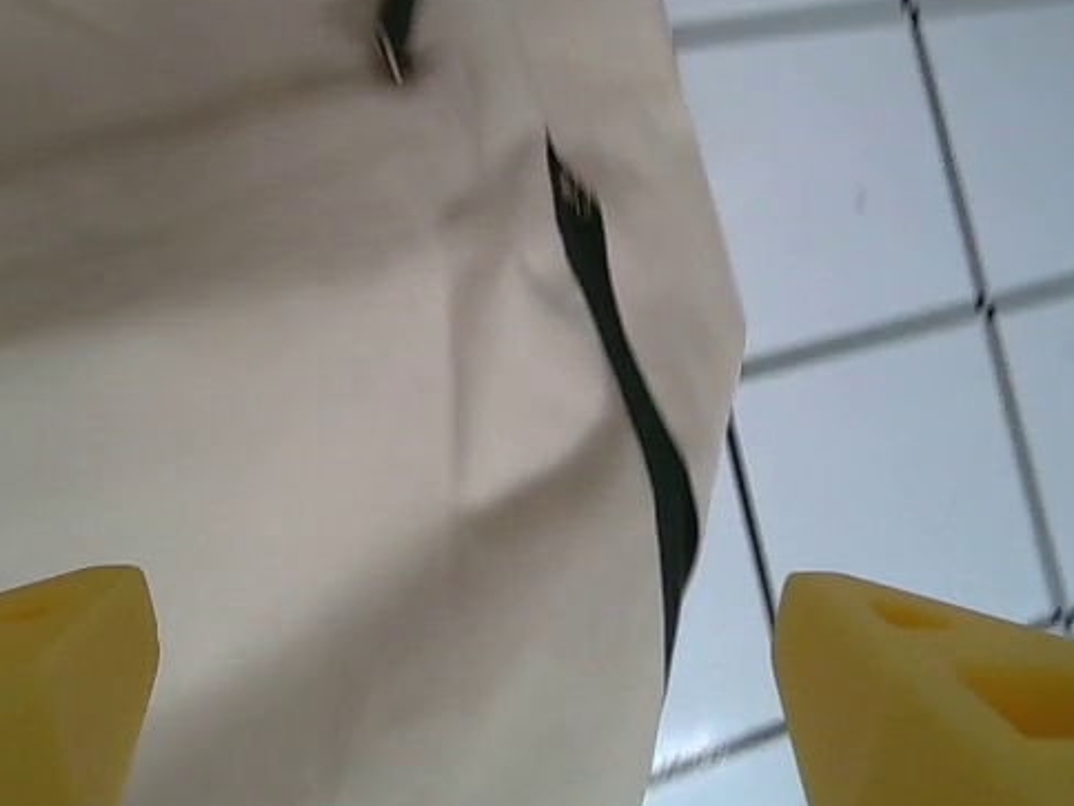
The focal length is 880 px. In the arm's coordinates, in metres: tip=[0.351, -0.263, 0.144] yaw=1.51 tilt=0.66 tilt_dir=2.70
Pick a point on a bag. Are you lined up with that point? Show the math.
Bag: at (234, 232)
Going straight down, the gripper lands at: (324, 508)
Gap right in the picture ≈ -0.024 m
Gap up in the picture ≈ 0.061 m
Picture right, in the arm's axes = (cos(yaw), sin(yaw)) = (cos(1.51), sin(1.51)) = (0.061, 0.998)
Picture up, in the arm's axes = (-sin(yaw), cos(yaw)) = (-0.998, 0.061)
Move = gap right · picture right + gap up · picture up = -0.024 · (0.061, 0.998) + 0.061 · (-0.998, 0.061) = (-0.062, -0.020) m
Goal = tip + move = (0.351, -0.263) + (-0.062, -0.020) = (0.289, -0.283) m
Distance to move = √((-0.062)² + (-0.020)²) = 0.065 m
Lined up (within 0.02 m)? 0.065 ≥ 0.02, so no
